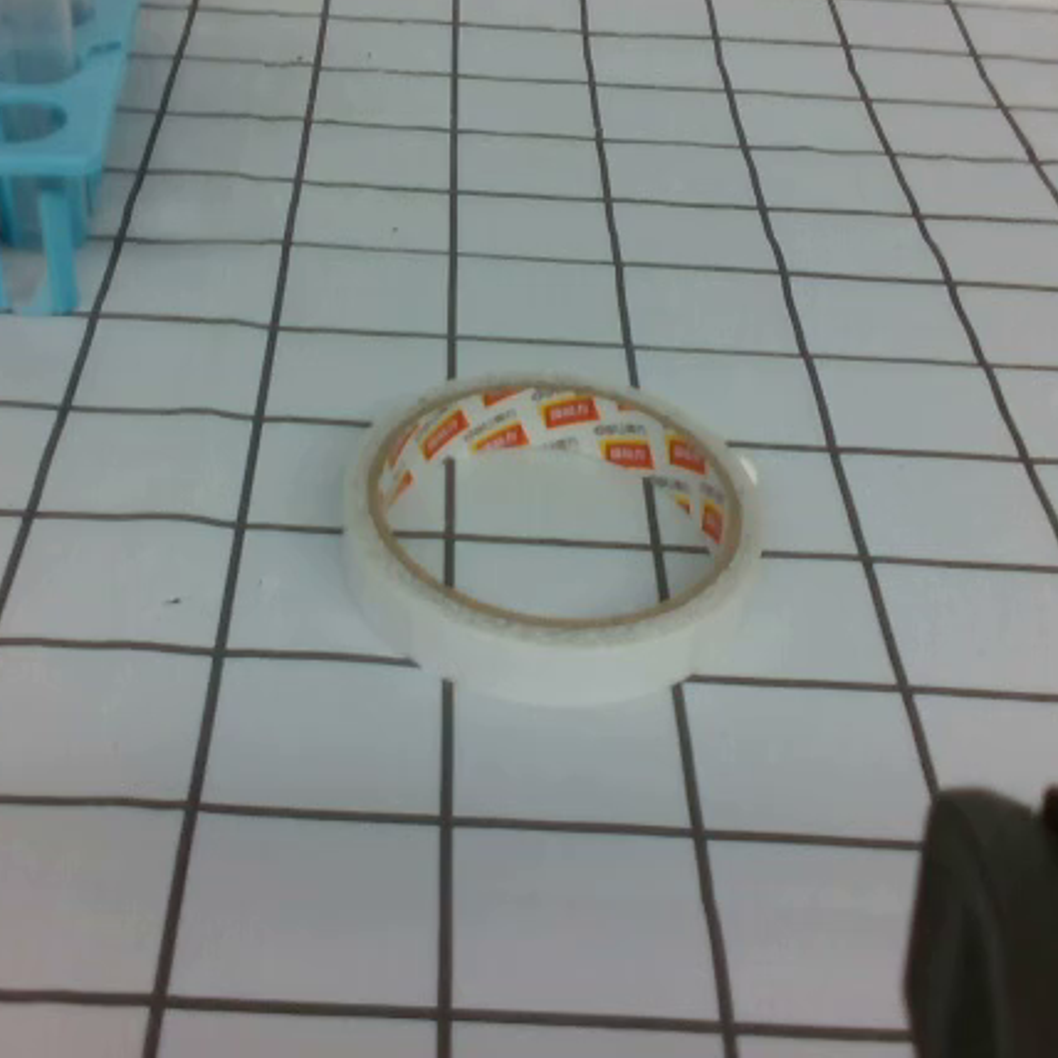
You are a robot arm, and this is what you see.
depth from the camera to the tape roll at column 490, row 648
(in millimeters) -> Approximately 324mm.
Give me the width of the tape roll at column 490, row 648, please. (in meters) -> Approximately 0.098m.
